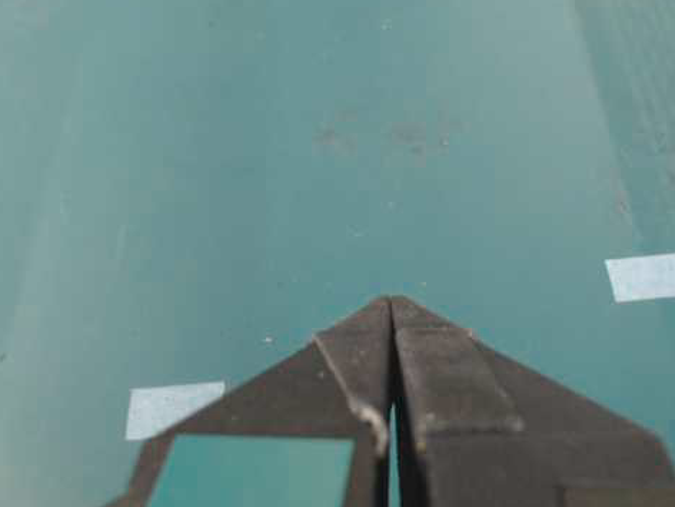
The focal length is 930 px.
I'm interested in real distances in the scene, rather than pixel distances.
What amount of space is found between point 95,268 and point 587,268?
168mm

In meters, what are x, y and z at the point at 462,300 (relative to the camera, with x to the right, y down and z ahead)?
(0.041, 0.015, 0.305)

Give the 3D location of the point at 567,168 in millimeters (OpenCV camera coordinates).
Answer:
(85, -32, 343)

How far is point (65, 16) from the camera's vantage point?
0.422 m

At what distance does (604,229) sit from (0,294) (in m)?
0.208

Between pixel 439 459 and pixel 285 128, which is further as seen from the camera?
pixel 285 128

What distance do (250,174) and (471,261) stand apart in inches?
3.57

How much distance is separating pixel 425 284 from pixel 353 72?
11.6 cm

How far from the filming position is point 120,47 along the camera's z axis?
0.404 m

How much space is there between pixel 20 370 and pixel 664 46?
11.07 inches

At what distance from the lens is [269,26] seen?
16.09 inches

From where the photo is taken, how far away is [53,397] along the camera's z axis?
29.0 cm

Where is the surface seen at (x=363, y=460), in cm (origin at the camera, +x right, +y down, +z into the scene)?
(0.3, 2.2, 9.6)

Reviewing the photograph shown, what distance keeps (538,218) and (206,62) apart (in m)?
0.158

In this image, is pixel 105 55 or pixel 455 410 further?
pixel 105 55

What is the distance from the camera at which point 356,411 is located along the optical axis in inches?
4.01

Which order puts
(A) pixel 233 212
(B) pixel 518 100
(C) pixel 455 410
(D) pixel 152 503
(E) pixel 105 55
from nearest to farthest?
(D) pixel 152 503, (C) pixel 455 410, (A) pixel 233 212, (B) pixel 518 100, (E) pixel 105 55

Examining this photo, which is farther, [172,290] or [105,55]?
[105,55]

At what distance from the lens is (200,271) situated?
320mm

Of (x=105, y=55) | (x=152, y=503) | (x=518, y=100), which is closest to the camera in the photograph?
(x=152, y=503)

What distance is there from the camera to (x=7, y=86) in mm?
391

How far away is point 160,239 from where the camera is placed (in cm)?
33.0

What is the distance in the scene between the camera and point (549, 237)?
12.65 inches
